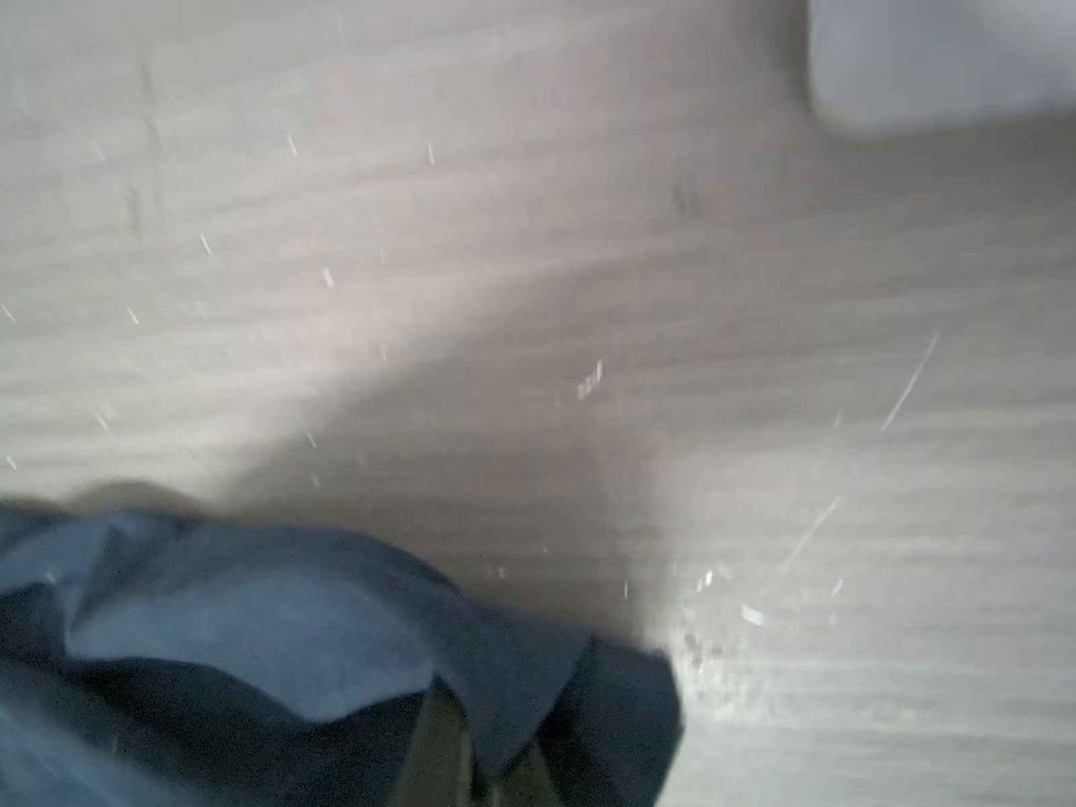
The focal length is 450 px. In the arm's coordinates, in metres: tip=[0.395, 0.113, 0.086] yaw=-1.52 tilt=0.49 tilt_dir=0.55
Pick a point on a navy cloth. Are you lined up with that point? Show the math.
Navy cloth: at (17, 676)
Going straight down, the gripper lands at: (545, 547)
Gap right in the picture ≈ -0.208 m
Gap up in the picture ≈ -0.056 m
Picture right, in the arm's axes = (cos(yaw), sin(yaw)) = (cos(-1.52), sin(-1.52)) = (0.051, -0.999)
Picture up, in the arm's axes = (-sin(yaw), cos(yaw)) = (0.999, 0.051)
Move = gap right * picture right + gap up * picture up = -0.208 * (0.051, -0.999) + (-0.056) * (0.999, 0.051) = (-0.067, 0.205) m
Goal = tip + move = (0.395, 0.113) + (-0.067, 0.205) = (0.328, 0.318) m
Distance to move = sqrt((-0.067)^2 + 0.205^2) = 0.216 m
Lined up (within 0.02 m)? 0.216 >= 0.02, so no
